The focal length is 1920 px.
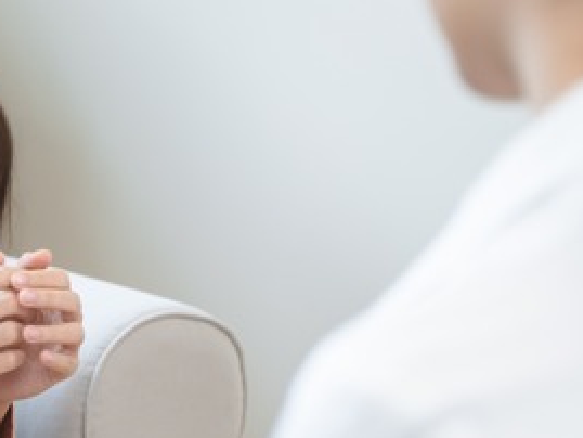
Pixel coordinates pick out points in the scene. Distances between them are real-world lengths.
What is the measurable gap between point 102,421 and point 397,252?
708 mm

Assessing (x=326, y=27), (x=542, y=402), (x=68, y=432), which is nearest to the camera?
(x=542, y=402)

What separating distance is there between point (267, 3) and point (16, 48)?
18.9 inches

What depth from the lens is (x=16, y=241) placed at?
293cm

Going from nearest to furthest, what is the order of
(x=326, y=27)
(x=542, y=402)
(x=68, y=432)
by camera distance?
(x=542, y=402) → (x=68, y=432) → (x=326, y=27)

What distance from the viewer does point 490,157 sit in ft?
8.04

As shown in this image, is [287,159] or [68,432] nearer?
[68,432]

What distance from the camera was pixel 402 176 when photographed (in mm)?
2498

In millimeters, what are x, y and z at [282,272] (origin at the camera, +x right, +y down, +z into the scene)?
(-12, 73, 2632)

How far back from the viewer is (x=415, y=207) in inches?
98.3

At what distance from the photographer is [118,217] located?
2784 millimetres

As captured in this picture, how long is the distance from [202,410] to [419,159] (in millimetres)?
603

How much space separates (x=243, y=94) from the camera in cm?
262

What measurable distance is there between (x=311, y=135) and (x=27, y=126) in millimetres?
530

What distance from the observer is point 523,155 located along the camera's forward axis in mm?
778

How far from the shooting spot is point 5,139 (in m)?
2.08

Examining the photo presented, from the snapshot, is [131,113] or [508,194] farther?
[131,113]

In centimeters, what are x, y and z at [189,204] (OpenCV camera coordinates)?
(-14, -2, 270)

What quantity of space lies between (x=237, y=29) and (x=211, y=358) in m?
0.72

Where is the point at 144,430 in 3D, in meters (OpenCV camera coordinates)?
(-0.15, 0.22, 1.96)

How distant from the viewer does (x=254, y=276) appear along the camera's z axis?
266 centimetres

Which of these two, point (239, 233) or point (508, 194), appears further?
point (239, 233)

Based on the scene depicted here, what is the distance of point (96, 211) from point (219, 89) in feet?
1.00
